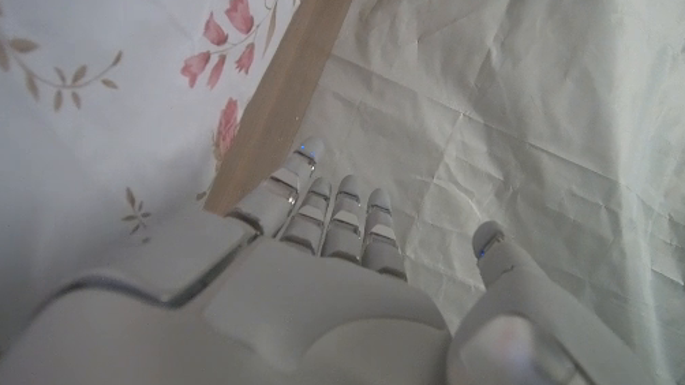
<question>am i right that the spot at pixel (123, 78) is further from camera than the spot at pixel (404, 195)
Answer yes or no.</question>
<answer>no</answer>
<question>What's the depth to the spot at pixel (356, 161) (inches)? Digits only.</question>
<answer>20.5</answer>
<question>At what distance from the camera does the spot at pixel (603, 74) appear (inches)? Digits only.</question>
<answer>17.0</answer>
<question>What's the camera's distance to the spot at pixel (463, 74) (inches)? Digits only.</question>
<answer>19.1</answer>
